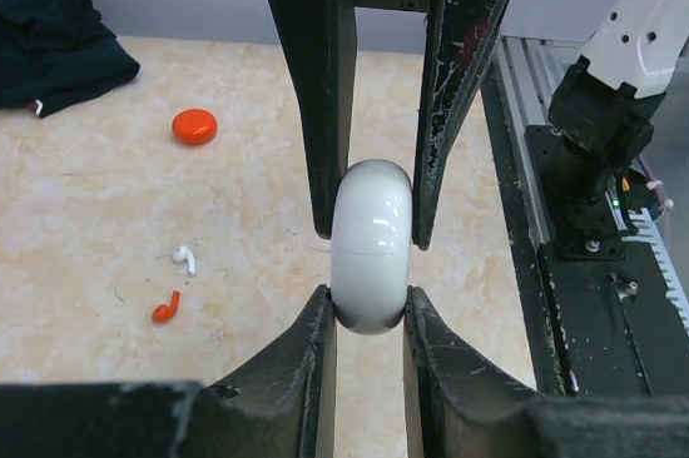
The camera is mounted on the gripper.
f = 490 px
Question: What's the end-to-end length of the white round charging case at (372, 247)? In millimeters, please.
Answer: Around 47 millimeters, longest side.

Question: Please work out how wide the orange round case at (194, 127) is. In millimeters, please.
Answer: Something like 50 millimeters.

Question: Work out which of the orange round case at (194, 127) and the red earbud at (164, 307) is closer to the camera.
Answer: That would be the red earbud.

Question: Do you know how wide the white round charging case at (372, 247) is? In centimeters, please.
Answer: Approximately 2.0 centimeters.

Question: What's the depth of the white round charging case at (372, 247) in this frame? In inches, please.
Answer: 4.8 inches, roughly.

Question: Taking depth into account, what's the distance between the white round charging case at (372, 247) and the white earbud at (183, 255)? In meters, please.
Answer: Roughly 0.370 meters in a straight line.

